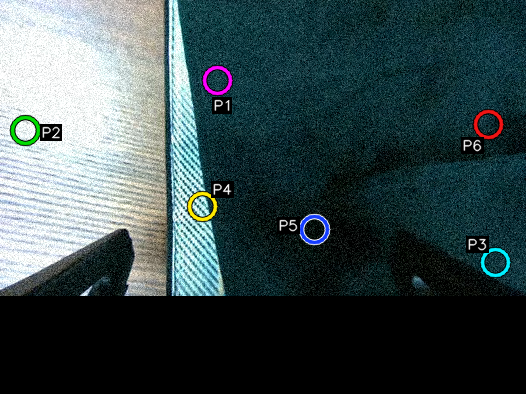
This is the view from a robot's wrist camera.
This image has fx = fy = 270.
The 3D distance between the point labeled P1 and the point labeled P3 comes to 17 cm.
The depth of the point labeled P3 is 14 cm.
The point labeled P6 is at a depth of 15 cm.
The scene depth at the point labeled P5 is 13 cm.
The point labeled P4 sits 12 cm from the camera.
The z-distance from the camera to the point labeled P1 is 13 cm.
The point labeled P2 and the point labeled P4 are 8 cm apart.
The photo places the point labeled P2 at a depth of 11 cm.
